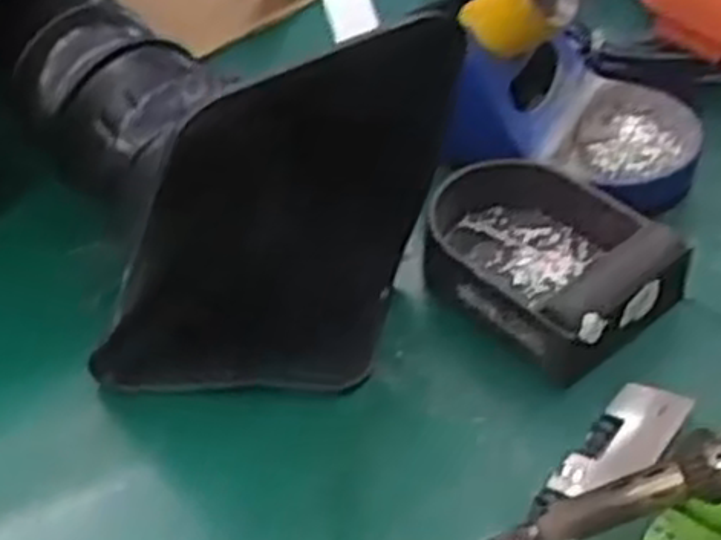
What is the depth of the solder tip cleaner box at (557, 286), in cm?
49.3
